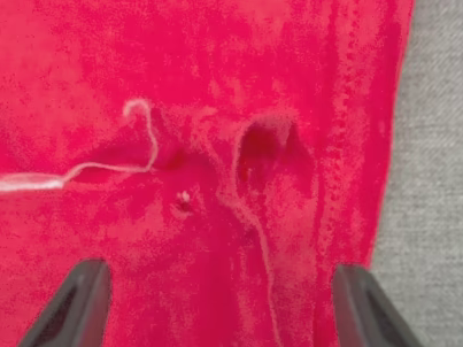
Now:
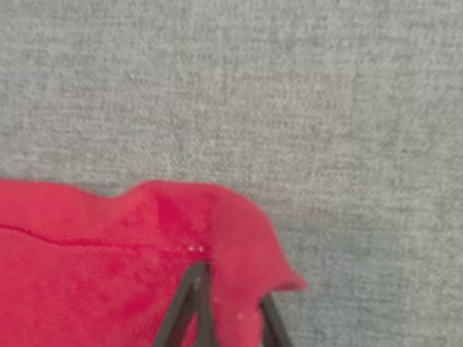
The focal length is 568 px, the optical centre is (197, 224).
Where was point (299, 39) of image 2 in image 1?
out of view
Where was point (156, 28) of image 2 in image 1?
out of view
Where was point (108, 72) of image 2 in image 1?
out of view
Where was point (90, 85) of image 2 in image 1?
out of view
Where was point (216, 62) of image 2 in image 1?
out of view
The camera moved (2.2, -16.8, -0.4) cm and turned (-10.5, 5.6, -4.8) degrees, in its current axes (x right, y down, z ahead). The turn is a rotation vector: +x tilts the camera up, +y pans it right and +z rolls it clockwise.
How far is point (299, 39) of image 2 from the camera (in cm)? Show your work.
In image 1: out of view, so can't triangulate
Depth by eye: about 11.8 cm
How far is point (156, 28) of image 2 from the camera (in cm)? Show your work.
In image 1: out of view, so can't triangulate
Depth by eye: about 12.4 cm
